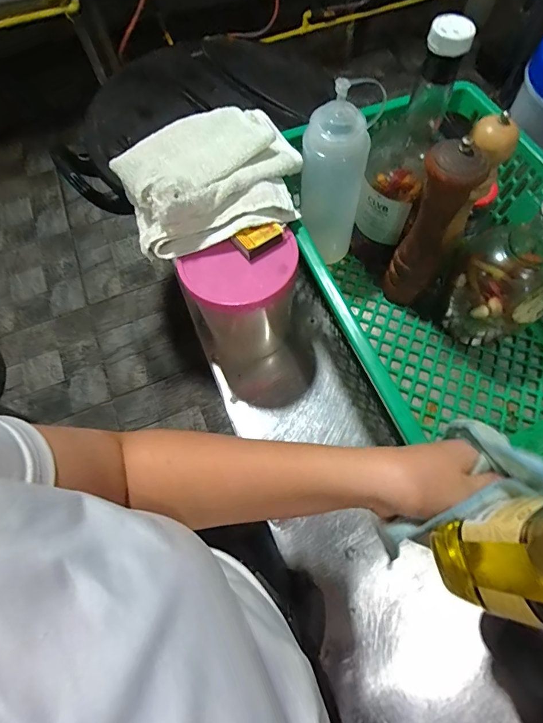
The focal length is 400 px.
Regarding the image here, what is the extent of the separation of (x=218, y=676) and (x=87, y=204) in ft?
6.277

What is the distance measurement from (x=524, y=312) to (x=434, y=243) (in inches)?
5.35

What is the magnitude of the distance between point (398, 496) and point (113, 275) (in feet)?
5.538

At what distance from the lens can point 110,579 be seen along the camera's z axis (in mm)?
197

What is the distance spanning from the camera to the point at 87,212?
1781 mm

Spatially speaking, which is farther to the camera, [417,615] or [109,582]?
[417,615]

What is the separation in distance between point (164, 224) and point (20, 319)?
4.772 ft

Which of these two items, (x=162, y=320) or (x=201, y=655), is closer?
(x=201, y=655)

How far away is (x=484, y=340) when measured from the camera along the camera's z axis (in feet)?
1.876

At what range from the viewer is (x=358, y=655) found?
0.454m

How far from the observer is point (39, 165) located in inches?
73.31

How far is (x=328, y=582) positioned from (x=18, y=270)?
1.738m

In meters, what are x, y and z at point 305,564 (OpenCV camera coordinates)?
(0.041, 0.233, 0.488)

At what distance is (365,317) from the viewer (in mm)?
609

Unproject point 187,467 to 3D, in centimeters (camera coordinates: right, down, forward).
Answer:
(-6.3, 7.8, 31.9)

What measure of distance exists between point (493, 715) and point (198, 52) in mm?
1542

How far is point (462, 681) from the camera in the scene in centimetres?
44.0

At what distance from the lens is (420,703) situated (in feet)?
1.434

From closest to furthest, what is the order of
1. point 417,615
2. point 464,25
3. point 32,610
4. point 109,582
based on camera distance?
point 32,610 → point 109,582 → point 464,25 → point 417,615

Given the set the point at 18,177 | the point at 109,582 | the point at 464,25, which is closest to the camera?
the point at 109,582

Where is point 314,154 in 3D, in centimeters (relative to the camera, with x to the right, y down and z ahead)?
(5.3, -25.7, 47.8)

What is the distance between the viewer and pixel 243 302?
1.398ft

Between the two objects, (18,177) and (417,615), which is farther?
(18,177)
